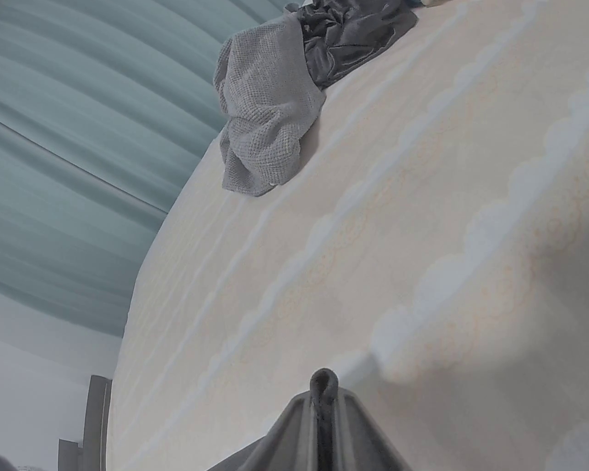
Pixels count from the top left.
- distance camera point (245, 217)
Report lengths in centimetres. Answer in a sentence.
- Point (245, 217) has a depth from the camera of 25.9 cm.
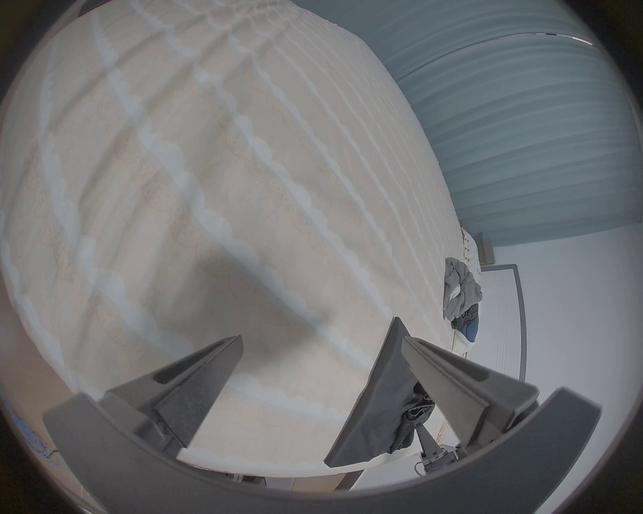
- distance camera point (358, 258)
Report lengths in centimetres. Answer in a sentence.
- Point (358, 258) has a depth from the camera of 20.4 cm.
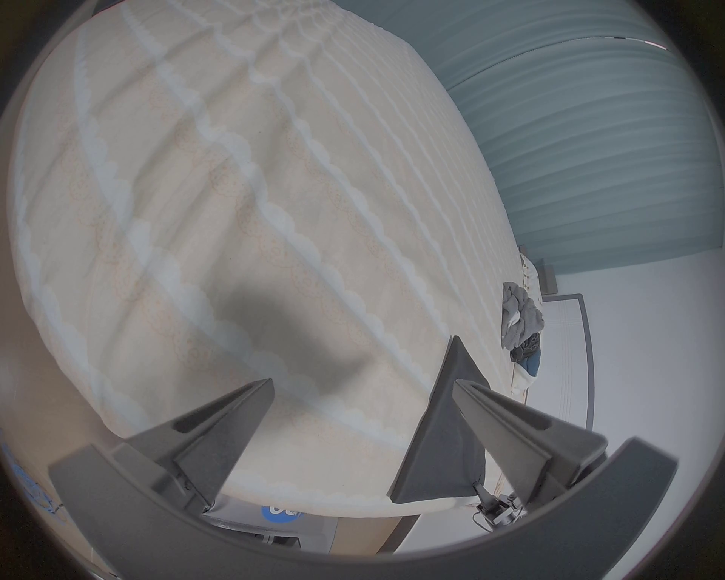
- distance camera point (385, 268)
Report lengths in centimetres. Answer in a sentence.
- Point (385, 268) has a depth from the camera of 18.8 cm.
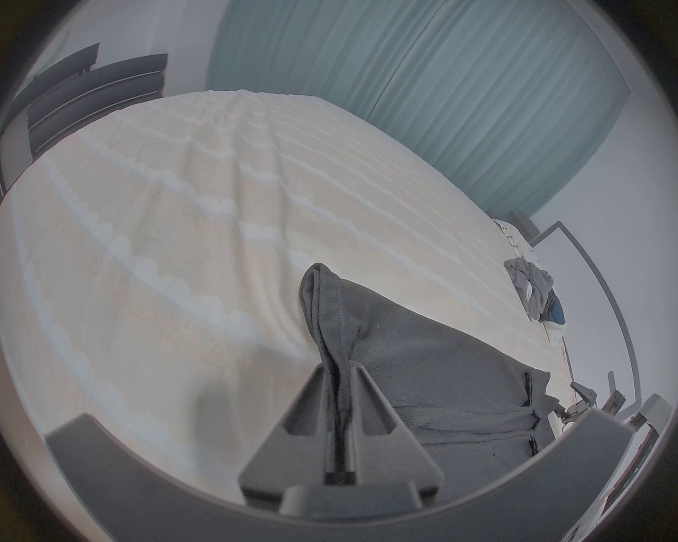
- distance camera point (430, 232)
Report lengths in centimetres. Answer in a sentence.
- Point (430, 232) has a depth from the camera of 30.3 cm.
